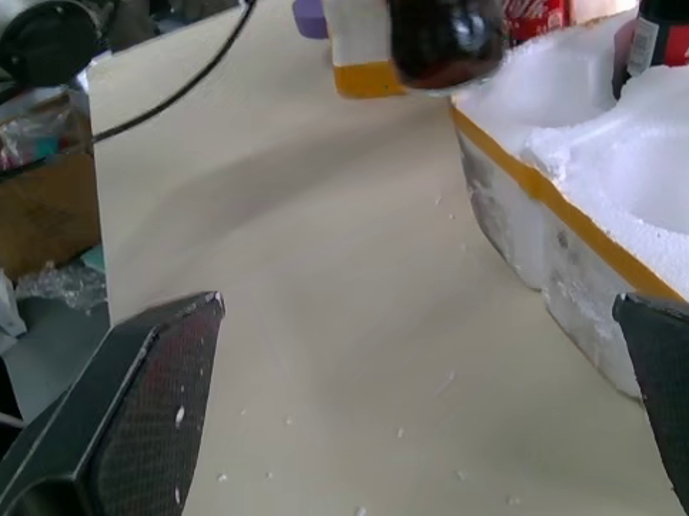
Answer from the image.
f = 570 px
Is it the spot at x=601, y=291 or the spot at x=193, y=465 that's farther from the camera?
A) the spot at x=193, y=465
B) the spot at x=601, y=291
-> B
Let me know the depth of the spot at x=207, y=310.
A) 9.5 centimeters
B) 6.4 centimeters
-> A
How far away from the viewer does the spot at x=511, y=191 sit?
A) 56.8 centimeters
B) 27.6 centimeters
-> B
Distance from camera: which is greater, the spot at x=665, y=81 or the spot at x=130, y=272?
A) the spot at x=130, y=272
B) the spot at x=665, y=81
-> A
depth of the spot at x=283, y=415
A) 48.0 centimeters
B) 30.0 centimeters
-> B
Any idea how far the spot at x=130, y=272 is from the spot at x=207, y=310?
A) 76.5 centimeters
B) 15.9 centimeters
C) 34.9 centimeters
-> C
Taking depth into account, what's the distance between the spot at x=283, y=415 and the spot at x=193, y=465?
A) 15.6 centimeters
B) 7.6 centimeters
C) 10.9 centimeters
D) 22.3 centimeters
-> D
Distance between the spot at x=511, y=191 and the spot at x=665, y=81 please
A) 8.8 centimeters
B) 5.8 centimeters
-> A
